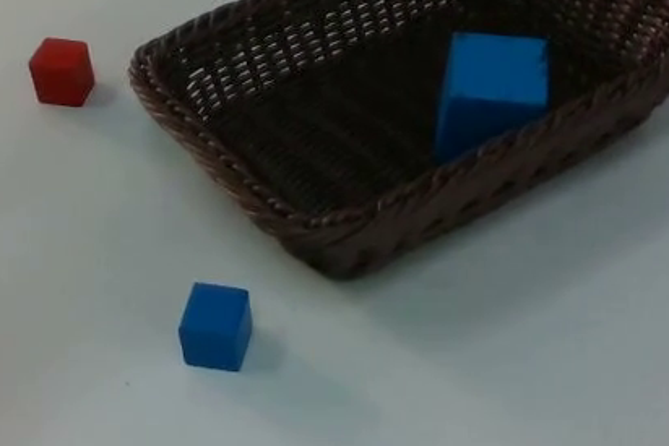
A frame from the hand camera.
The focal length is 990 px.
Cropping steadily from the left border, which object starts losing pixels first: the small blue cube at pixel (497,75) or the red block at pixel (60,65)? the red block
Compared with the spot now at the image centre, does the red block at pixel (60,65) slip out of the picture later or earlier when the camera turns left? later
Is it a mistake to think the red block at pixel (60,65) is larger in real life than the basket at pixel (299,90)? yes
